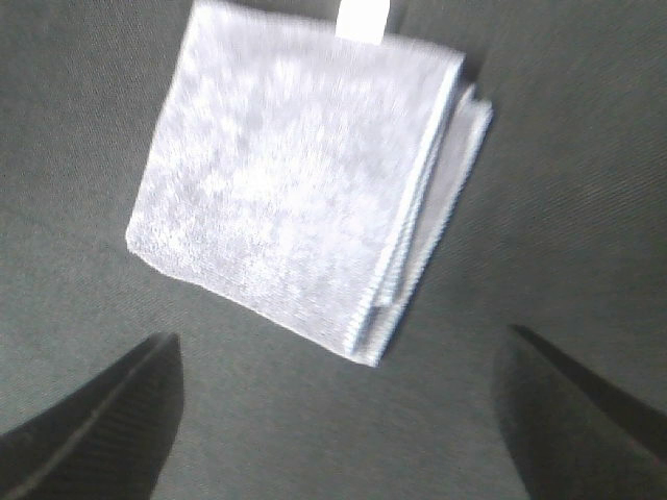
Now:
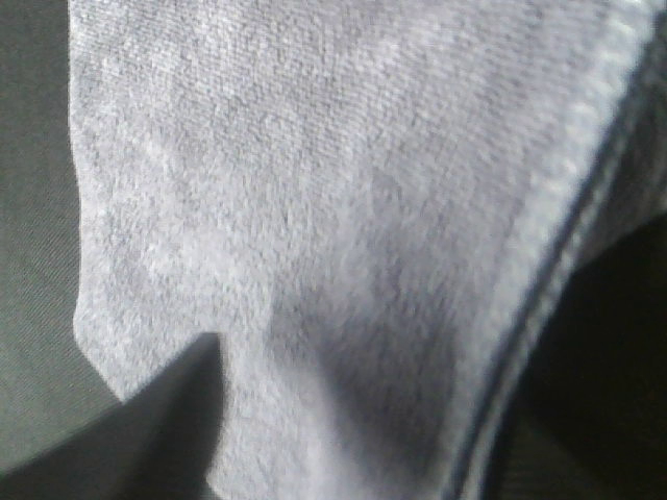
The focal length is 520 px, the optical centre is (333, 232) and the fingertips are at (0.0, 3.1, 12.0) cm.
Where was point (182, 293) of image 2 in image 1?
[231, 199]
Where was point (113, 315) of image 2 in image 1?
[170, 219]
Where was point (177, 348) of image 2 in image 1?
[223, 231]
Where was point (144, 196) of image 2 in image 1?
[210, 149]
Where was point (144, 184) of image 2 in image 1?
[212, 142]
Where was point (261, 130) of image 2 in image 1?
[300, 114]
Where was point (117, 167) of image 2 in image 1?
[194, 133]
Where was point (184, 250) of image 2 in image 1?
[235, 176]
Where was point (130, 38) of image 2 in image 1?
[227, 67]
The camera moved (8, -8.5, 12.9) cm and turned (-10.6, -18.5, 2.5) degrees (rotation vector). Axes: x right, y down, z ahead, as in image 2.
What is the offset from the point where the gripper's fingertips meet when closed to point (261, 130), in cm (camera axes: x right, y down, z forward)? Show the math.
Same point in image 1: (300, 114)
Lens distortion: small
Without the rotation = (300, 114) rotated by (10.6, 18.5, -2.5) degrees = (467, -2)
Shift in x = 467 − 261 = 206 px
Pixels from centre = 467 − 333 = 134 px
Depth = (focal length × move right − pixels from centre × move ahead) ÷ shift = (520 × 8 − 134 × 12.9) ÷ 206 = (4160 − 1728.6) ÷ 206 = 2431.4 ÷ 206 = 11.8 cm
Right of the camera = (x − centre x) × depth ÷ focal length = (261 − 333) × 11.8 ÷ 520 = -1.6 cm
Down from the camera = (y − centre y) × depth ÷ focal length = (130 − 232) × 11.8 ÷ 520 = -2.3 cm
From the fingertips = (right, down, depth) − fingertips = (-1.6, -2.3, 11.8) − (0.0, 3.1, 12.0) = (-1.6, -5.4, -0.2) cm
If I closed now, would that point be between the fingertips? no
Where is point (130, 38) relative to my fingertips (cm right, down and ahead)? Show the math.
Same point in image 1: (227, 67)
Lens distortion: small
Without the rotation = (227, 67) rotated by (10.6, 18.5, -2.5) degrees = (386, -42)
Shift in x = 386 − 130 = 256 px
Pixels from centre = 386 − 333 = 53 px
Depth = (focal length × move right − pixels from centre × move ahead) ÷ shift = (520 × 8 − 53 × 12.9) ÷ 256 = (4160 − 683.7) ÷ 256 = 3476.3 ÷ 256 = 13.6 cm
Right of the camera = (x − centre x) × depth ÷ focal length = (130 − 333) × 13.6 ÷ 520 = -5.3 cm
Down from the camera = (y − centre y) × depth ÷ focal length = (38 − 232) × 13.6 ÷ 520 = -5.1 cm
From the fingertips = (right, down, depth) − fingertips = (-5.3, -5.1, 13.6) − (0.0, 3.1, 12.0) = (-5.3, -8.2, 1.6) cm
If I closed now, would that point be between the fingertips? no
